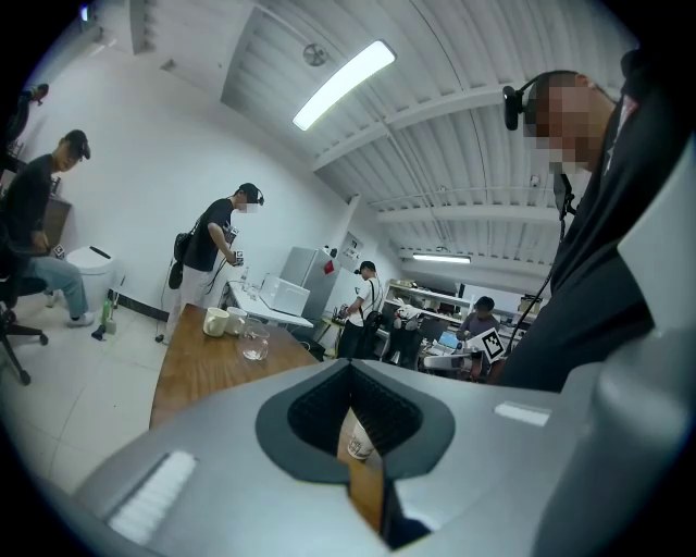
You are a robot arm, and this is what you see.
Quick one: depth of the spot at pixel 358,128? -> About 5.2 ft from the camera.
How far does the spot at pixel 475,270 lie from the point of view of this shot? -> I'd say 10.5 ft.
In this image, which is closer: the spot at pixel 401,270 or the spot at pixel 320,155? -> It's the spot at pixel 320,155.
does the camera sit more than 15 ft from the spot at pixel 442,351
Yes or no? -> No.
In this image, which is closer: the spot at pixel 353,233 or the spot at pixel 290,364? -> It's the spot at pixel 290,364.
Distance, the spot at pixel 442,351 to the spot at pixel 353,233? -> It comes to 8.0 ft.
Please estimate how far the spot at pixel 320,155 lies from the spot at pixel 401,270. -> Estimated: 11.7 ft.
